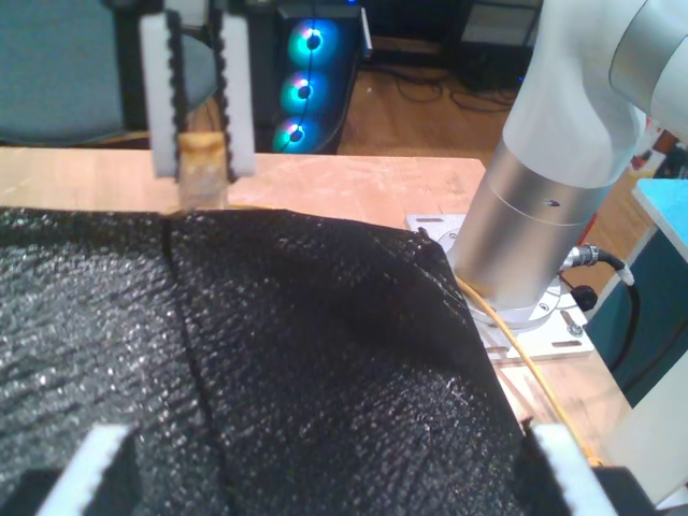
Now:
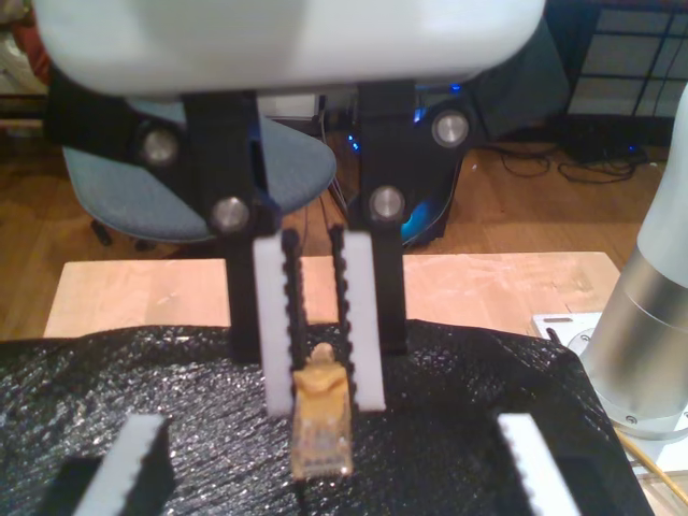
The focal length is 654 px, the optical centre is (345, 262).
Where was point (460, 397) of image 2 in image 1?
[324, 282]
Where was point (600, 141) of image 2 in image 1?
[491, 71]
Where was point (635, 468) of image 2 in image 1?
[491, 354]
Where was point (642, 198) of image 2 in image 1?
hidden
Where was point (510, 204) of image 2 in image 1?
[402, 129]
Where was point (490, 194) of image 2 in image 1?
[384, 117]
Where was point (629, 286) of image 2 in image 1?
[494, 180]
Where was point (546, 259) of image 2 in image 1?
[424, 163]
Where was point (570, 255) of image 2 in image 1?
[446, 160]
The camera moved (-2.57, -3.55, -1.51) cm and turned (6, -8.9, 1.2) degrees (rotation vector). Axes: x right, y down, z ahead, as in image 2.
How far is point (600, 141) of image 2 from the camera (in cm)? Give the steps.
In image 1: (491, 71)
Lens distortion: small
Without the rotation = (491, 71) rotated by (-6, 8.9, -1.2) degrees = (594, 132)
Disparity in y = 132 - 141 = -9 px, too small to triangulate
Depth by eye ~ 284.7 cm
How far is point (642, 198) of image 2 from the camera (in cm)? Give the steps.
In image 1: hidden, so can't triangulate
Depth by eye ~ 250.8 cm
